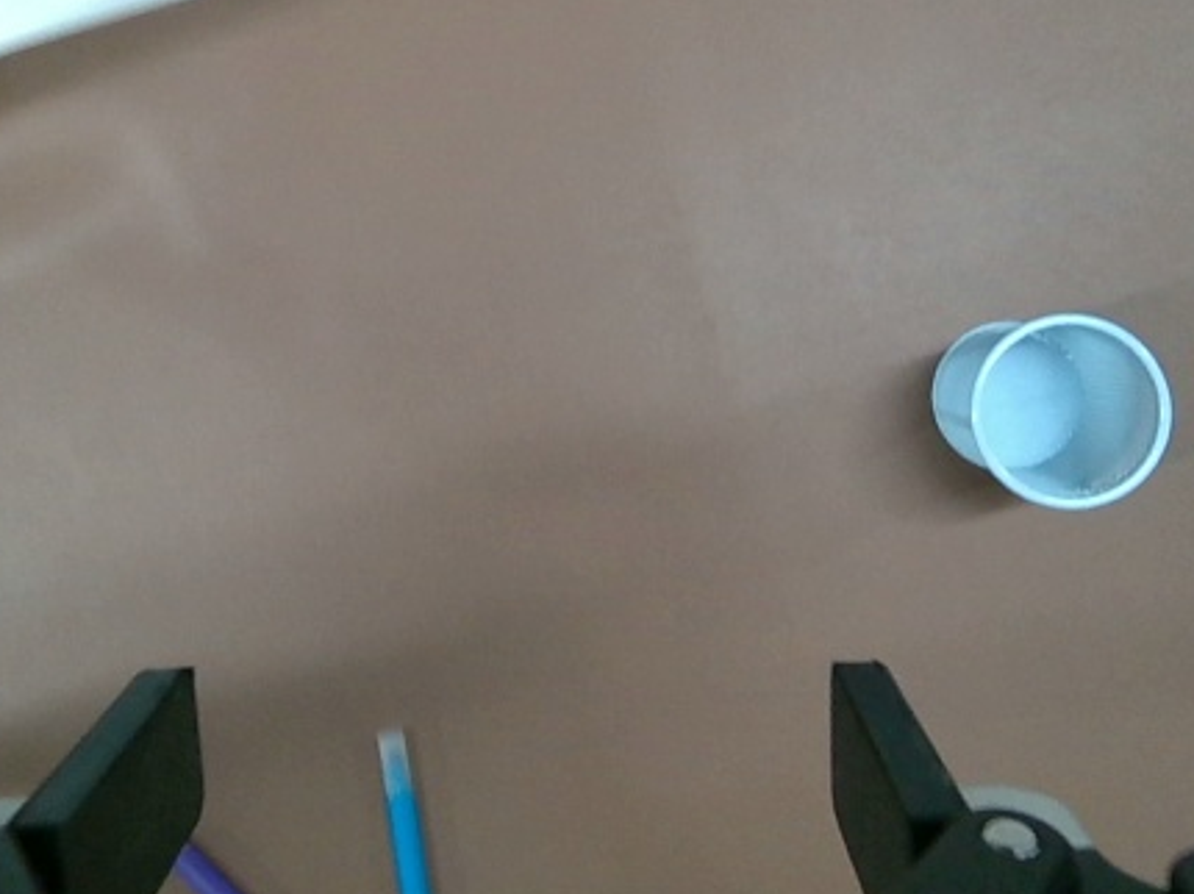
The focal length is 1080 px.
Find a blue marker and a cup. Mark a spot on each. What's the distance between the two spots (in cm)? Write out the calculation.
Blue marker: at (398, 776), depth: about 61.1 cm
Cup: at (1053, 401), depth: about 58.0 cm
Difference across the image: about 42.1 cm
Depth difference = 61.1 - 58.0 = 3.1 cm
Total distance = sqrt(difference across the image^2 + depth difference^2) = sqrt(42.1^2 + 3.1^2) = 42.2 cm
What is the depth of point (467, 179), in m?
0.625
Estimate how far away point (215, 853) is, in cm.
62.4
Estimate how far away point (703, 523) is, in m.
0.602
